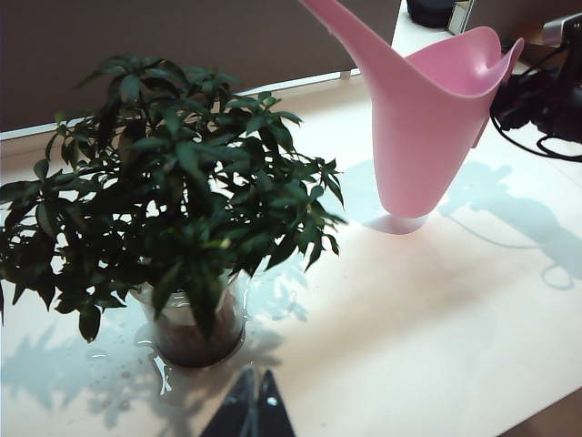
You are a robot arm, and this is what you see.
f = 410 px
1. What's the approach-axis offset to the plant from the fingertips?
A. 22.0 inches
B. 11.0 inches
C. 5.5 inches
C.
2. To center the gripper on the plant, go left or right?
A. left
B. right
A.
